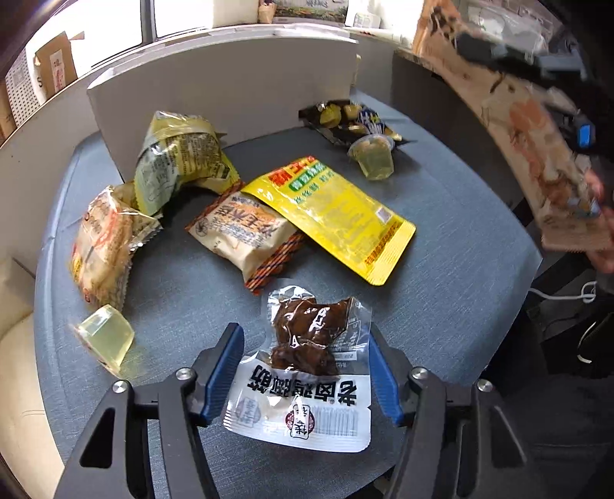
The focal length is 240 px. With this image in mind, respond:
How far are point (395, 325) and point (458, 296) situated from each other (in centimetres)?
6.8

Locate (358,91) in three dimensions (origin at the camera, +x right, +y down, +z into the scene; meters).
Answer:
(0.111, -0.348, 0.368)

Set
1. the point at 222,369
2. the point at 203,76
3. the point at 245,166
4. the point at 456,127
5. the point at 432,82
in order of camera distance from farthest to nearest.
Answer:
the point at 456,127 → the point at 432,82 → the point at 245,166 → the point at 203,76 → the point at 222,369

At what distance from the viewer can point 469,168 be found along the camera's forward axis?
0.268 metres

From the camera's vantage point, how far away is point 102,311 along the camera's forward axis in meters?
0.101

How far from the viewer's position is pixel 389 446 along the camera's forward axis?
104 mm

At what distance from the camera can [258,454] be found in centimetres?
9.8

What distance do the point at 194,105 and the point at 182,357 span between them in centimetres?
20.7

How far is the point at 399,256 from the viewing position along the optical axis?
0.529 ft

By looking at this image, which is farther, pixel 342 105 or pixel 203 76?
pixel 342 105

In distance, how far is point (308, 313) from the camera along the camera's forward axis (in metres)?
0.118

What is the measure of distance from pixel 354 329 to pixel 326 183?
112mm

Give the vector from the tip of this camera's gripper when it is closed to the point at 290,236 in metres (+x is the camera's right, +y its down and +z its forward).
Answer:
(-0.008, -0.054, 0.023)

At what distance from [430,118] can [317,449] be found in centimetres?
115.2

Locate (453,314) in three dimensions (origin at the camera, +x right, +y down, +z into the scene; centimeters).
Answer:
(11.5, 3.7, 15.1)

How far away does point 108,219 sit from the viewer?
0.118 m

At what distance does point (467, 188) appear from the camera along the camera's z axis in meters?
0.238

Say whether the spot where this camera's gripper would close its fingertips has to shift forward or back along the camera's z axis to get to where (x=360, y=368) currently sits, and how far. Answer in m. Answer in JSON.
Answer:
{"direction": "back", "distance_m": 0.021}

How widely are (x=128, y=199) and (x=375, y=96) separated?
74.6 centimetres

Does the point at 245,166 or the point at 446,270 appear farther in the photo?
the point at 245,166

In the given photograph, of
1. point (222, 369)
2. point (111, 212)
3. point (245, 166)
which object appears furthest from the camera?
point (245, 166)

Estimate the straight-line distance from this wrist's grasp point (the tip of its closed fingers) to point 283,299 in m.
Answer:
0.019

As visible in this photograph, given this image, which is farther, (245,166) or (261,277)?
(245,166)

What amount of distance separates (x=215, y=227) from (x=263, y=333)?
7.5 centimetres

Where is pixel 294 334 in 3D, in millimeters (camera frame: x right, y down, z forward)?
(-4, 34, 113)

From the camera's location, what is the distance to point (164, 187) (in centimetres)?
13.4

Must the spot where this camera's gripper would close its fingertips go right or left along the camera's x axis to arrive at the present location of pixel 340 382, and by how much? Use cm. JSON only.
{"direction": "right", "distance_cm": 1.9}
